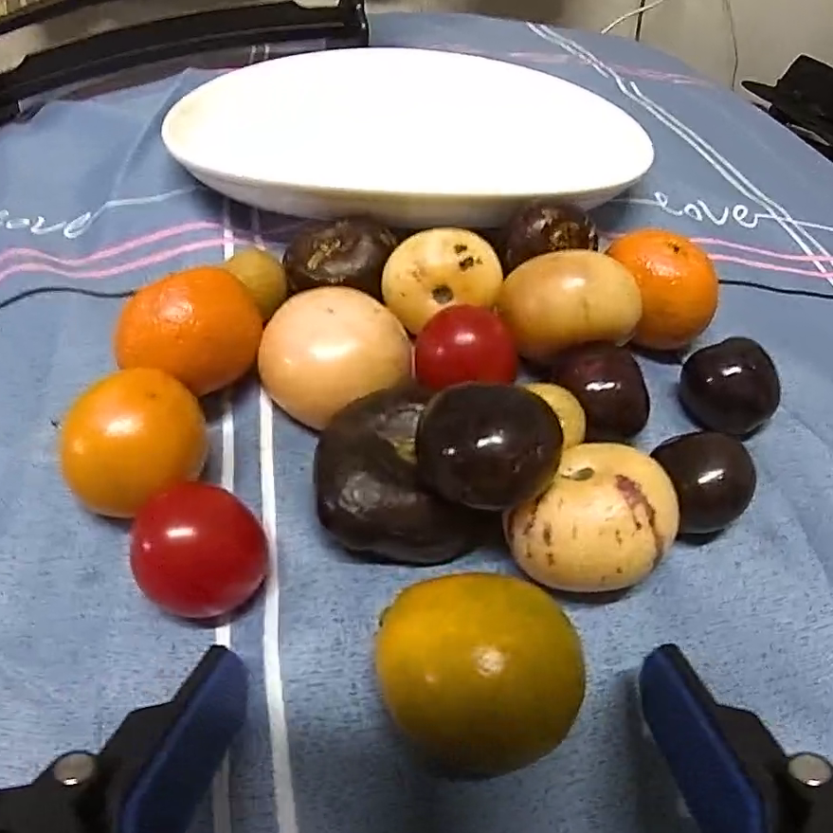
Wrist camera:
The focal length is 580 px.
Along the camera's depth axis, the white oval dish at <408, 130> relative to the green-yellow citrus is farther.
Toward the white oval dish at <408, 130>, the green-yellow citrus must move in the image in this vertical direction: up.
